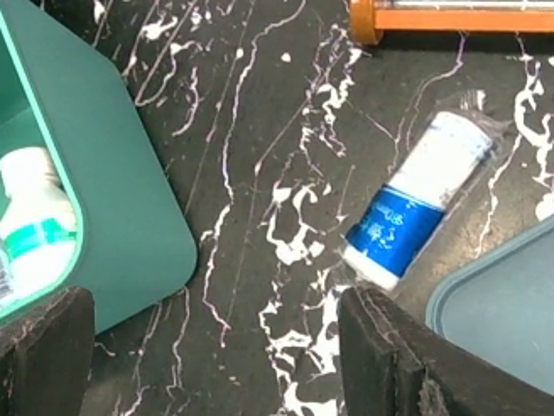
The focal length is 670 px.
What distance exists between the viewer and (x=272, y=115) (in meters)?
0.354

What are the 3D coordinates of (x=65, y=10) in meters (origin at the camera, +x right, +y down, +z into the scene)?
(-0.129, -0.120, 0.402)

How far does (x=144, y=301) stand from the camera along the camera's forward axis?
12.90 inches

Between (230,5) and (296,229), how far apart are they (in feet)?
0.430

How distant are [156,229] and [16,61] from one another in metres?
0.094

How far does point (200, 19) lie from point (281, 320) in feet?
0.568

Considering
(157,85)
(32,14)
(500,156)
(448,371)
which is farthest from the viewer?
(157,85)

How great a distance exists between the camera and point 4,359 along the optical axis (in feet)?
0.312

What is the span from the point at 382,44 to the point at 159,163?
135mm

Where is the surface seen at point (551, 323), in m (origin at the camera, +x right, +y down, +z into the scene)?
(0.122, 0.051, 0.298)

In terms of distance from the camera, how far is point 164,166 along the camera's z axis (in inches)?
14.47

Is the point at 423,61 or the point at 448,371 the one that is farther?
the point at 423,61

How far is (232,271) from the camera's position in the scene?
34.8 cm

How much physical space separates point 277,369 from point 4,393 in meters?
0.252

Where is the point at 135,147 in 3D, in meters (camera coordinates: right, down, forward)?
(-0.071, -0.030, 0.334)

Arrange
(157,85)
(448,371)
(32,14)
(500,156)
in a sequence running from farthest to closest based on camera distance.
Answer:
(157,85) → (500,156) → (32,14) → (448,371)

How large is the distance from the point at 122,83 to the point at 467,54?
0.184 m

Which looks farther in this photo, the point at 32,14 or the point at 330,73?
the point at 330,73

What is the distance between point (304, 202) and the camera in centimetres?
34.2

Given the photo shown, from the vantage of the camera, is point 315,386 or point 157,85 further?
point 157,85

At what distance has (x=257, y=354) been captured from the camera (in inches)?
13.28

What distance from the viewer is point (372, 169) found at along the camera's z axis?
0.335 m

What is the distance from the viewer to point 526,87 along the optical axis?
0.320 metres
